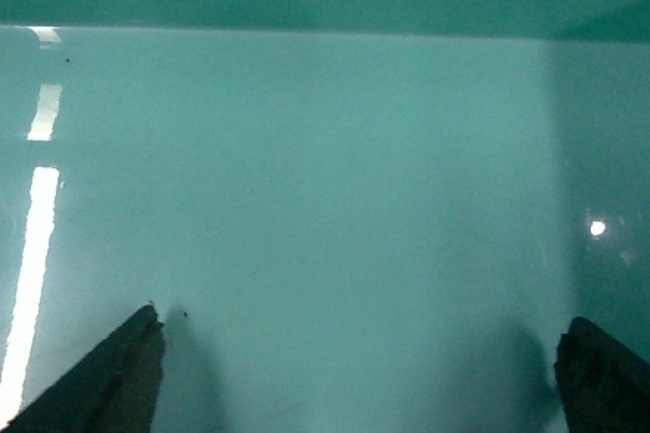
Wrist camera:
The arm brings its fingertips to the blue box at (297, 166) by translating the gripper 1.1 cm left, 1.9 cm up and 2.4 cm forward.
